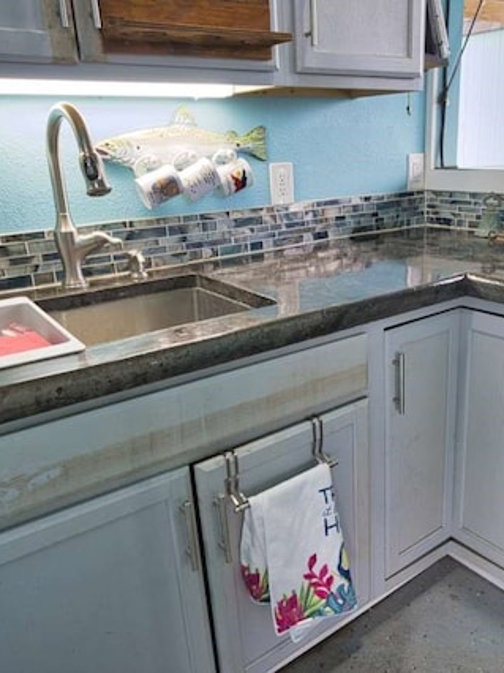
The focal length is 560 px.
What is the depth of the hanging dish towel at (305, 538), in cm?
112.3
